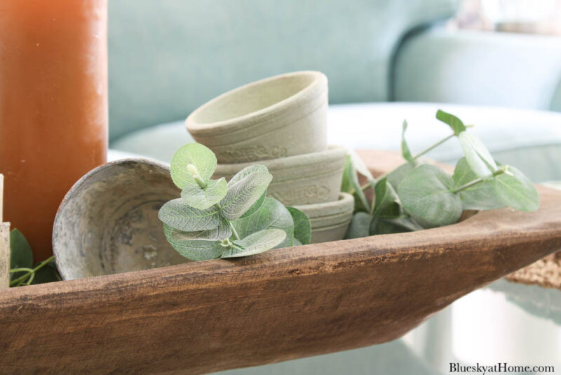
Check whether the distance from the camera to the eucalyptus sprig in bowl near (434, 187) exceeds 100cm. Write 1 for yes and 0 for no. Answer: 0
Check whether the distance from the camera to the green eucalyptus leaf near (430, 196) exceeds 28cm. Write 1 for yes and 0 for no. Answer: 1
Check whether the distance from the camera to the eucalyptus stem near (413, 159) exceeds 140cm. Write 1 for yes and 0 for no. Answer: 0
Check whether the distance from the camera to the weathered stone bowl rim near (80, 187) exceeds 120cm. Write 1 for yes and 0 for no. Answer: 0
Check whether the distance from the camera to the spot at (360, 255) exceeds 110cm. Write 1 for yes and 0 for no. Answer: 0
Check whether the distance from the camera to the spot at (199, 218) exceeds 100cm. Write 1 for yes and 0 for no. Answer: 0
